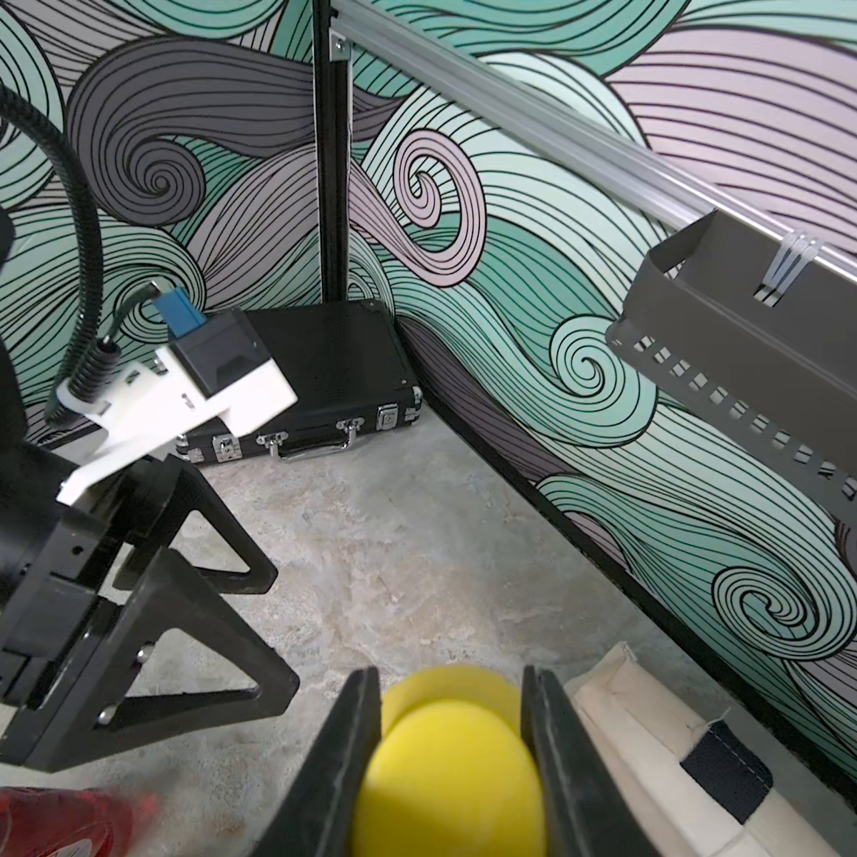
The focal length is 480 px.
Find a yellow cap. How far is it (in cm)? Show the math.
Position in the image: (449, 779)
Opposite edges: (365, 777), (538, 777)
Apparent span = 538 - 365 = 173 px
Actual span: about 2.6 cm
Depth = focal length * actual span / apparent span = 480 * 2.6 / 173 = 7.2 cm
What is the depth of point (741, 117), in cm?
34.5
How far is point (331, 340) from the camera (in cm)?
68.2
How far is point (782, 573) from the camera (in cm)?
47.6
